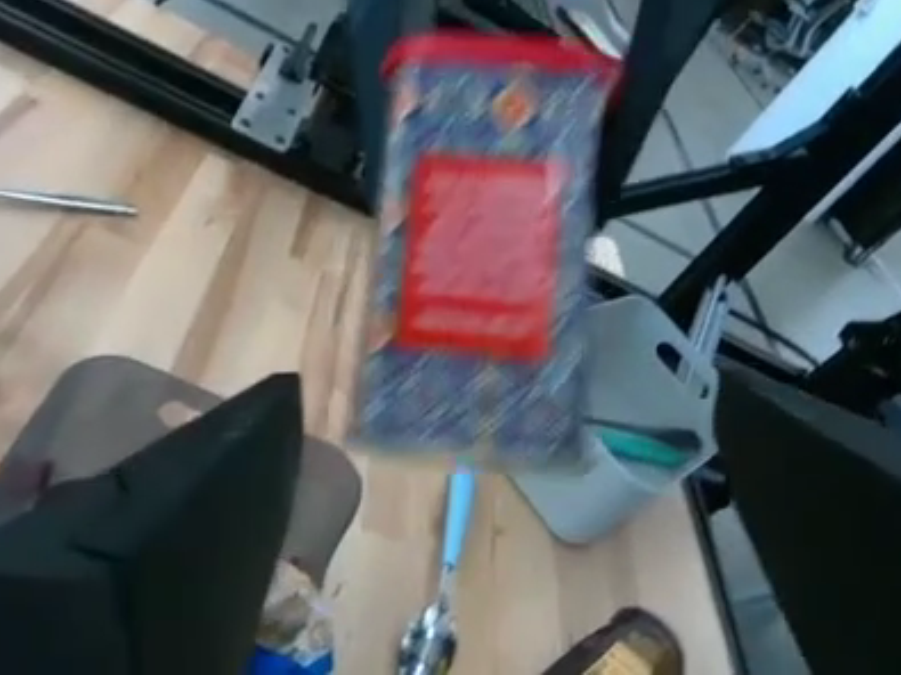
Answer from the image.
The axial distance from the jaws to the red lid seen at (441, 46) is 5 centimetres.
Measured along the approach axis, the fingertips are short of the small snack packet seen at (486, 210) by 4 centimetres.
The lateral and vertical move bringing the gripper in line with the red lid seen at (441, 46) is 1 centimetre to the left and 5 centimetres up.
